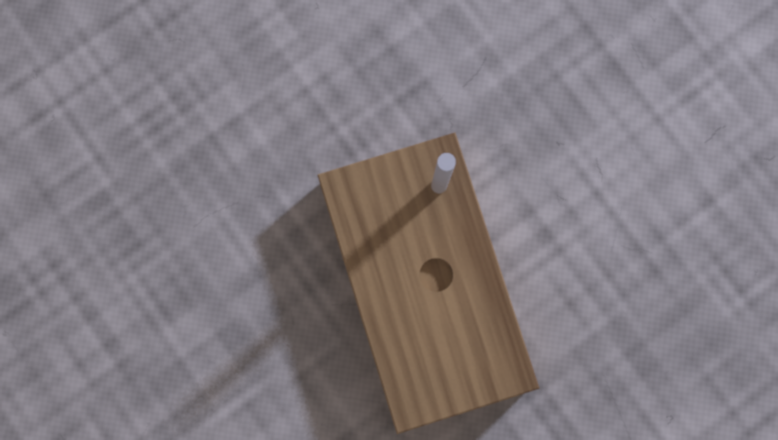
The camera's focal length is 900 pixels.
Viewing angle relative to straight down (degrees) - 7 deg
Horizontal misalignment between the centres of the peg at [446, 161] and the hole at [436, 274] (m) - 0.028 m
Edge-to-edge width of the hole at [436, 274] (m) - 0.011 m
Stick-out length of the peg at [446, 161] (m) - 0.039 m
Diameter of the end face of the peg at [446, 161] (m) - 0.005 m
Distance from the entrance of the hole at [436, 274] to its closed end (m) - 0.003 m
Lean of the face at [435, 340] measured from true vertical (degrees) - 90 deg
